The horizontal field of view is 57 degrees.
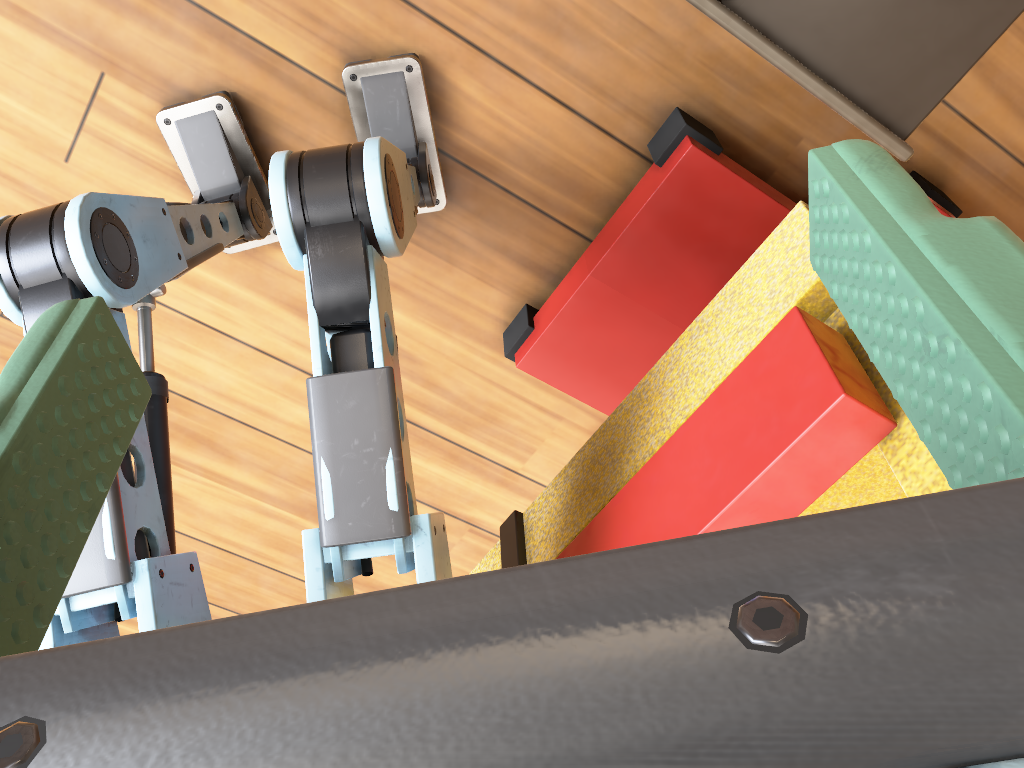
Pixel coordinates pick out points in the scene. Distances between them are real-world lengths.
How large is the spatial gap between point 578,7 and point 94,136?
60.1 cm

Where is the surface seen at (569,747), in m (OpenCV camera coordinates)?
(0.003, 0.021, 0.055)

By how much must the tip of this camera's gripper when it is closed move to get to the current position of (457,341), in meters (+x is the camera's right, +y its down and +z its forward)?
(-0.069, -0.043, 1.196)

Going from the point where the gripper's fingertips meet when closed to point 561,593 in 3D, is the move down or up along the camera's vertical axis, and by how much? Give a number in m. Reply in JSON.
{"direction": "down", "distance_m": 0.031}

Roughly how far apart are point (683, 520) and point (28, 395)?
600 millimetres

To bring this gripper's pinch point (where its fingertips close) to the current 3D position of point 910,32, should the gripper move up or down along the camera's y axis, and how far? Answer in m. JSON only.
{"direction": "up", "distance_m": 0.112}

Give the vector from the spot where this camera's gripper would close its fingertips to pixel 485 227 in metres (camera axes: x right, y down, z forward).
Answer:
(-0.026, -0.188, 1.095)

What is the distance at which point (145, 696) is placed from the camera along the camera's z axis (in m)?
0.065

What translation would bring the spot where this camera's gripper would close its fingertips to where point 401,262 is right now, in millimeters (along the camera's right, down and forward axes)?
(-139, -146, 1119)

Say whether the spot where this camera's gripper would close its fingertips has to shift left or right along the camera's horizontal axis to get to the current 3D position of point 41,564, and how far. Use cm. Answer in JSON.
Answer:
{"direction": "left", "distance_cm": 5.1}

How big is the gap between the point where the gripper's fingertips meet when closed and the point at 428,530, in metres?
0.544

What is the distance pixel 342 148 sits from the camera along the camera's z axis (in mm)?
726

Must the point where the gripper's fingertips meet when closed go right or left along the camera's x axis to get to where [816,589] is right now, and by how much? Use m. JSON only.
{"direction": "right", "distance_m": 0.028}

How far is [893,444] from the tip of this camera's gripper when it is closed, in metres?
0.532

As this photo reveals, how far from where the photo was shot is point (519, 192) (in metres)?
1.220

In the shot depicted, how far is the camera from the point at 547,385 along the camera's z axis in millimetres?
1400

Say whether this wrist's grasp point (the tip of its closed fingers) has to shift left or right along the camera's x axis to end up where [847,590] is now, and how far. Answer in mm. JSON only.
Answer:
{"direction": "right", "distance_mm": 30}

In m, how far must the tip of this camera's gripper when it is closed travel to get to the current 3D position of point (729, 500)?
0.535

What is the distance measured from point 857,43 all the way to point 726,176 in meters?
0.795

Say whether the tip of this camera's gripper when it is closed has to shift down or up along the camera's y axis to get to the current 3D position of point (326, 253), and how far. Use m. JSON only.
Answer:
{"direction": "up", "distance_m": 0.081}
